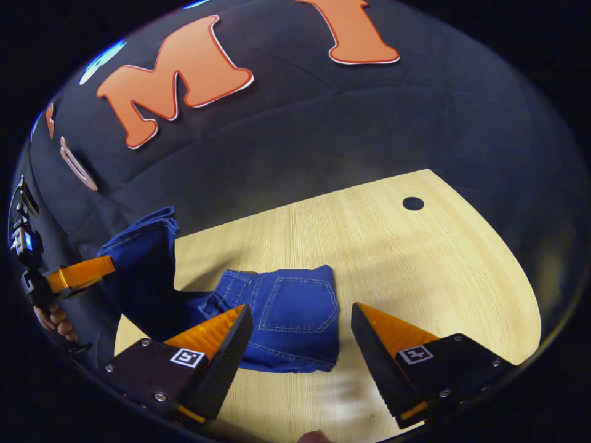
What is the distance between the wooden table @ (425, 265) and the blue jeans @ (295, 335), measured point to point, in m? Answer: Around 0.261 m, point to point.
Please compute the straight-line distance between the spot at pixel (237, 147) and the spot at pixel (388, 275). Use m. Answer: The distance is about 0.434 m.
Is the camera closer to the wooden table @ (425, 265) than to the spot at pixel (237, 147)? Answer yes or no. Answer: Yes.
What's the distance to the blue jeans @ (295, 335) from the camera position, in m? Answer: 0.254 m.
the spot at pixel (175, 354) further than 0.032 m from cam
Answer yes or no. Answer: Yes.
